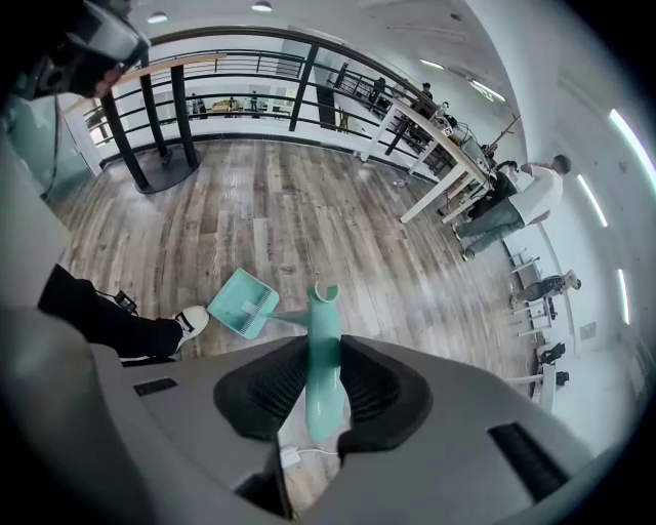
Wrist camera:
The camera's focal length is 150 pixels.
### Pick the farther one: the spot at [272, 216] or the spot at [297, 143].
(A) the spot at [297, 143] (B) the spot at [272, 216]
A

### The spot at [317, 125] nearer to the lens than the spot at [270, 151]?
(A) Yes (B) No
B

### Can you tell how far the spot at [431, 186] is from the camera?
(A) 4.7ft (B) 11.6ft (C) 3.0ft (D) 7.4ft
D

